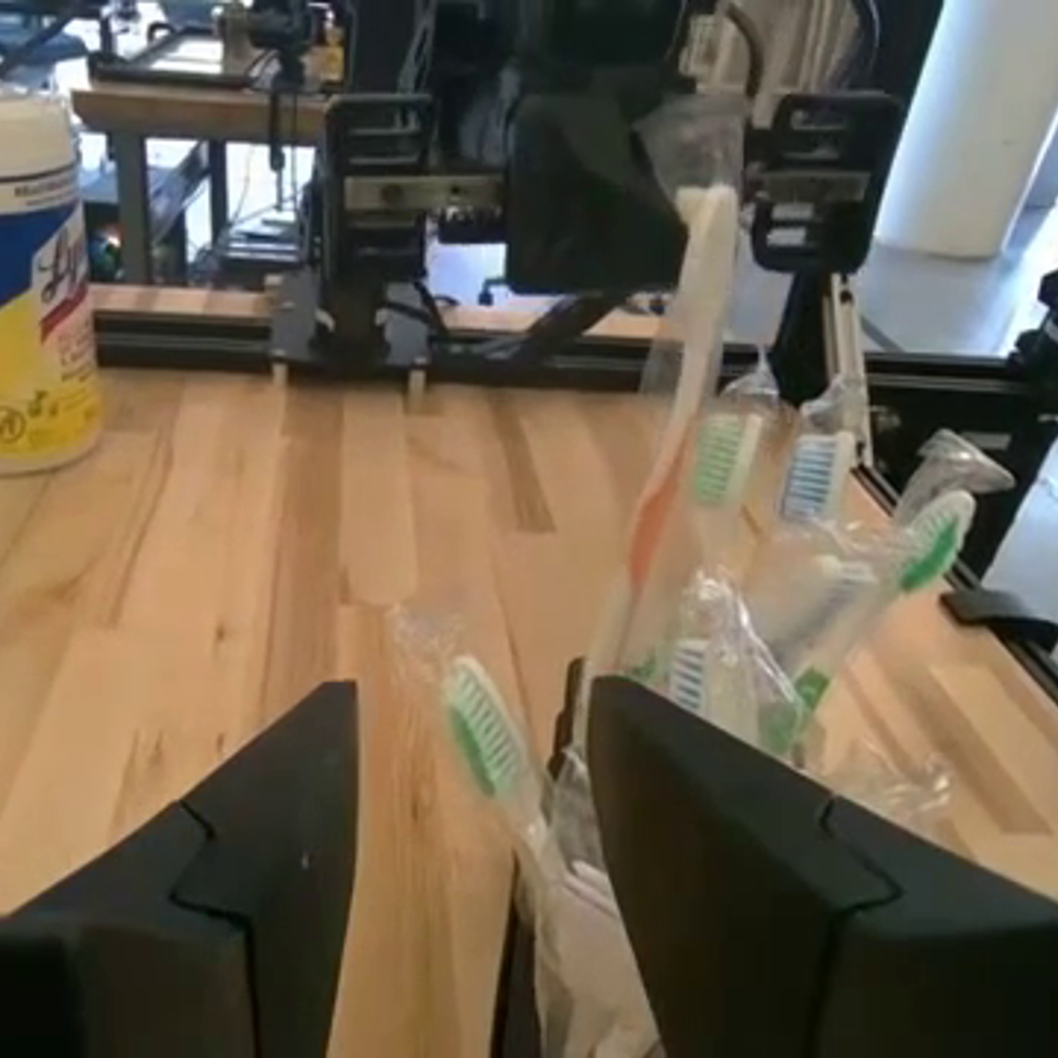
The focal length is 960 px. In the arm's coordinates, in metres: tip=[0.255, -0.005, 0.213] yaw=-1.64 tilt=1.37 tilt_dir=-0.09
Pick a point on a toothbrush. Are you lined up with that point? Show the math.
Toothbrush: pixel (706, 207)
Going straight down, the gripper lands: below the picture
Error right in the picture ≈ 0.066 m
Error up in the picture ≈ 0.162 m
Picture right, in the arm's axes = (cos(yaw), sin(yaw)) = (cos(-1.64), sin(-1.64)) = (-0.069, -0.998)
Picture up, in the arm's axes = (-sin(yaw), cos(yaw)) = (0.998, -0.069)
Move = error right * picture right + error up * picture up = 0.066 * (-0.069, -0.998) + 0.162 * (0.998, -0.069) = (0.157, -0.077) m
New position = tip + move = (0.255, -0.005) + (0.157, -0.077) = (0.412, -0.082) m
Distance to move = sqrt(0.157^2 + (-0.077)^2) = 0.175 m
Lined up (within 0.02 m)? 0.175 >= 0.02, so no
